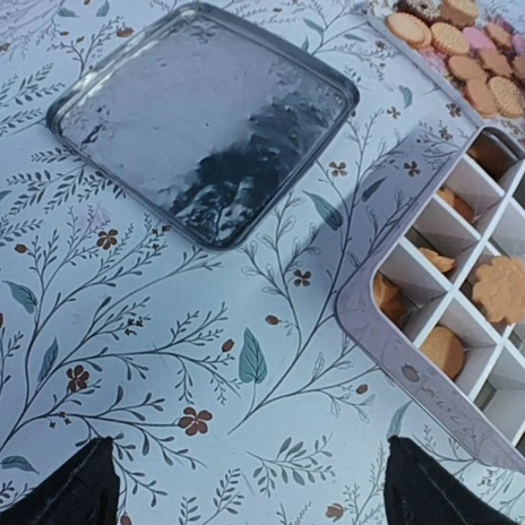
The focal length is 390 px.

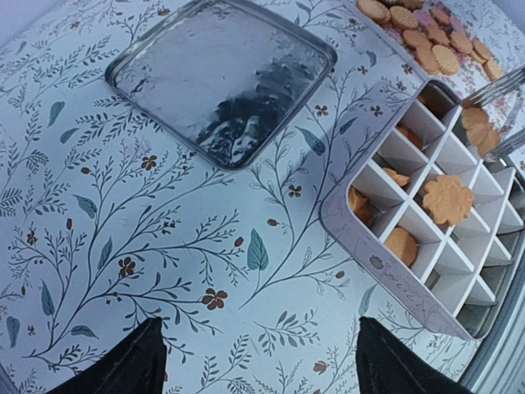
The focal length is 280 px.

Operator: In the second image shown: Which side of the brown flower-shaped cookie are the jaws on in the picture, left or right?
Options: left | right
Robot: left
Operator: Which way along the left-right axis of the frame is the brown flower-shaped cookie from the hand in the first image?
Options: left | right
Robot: right
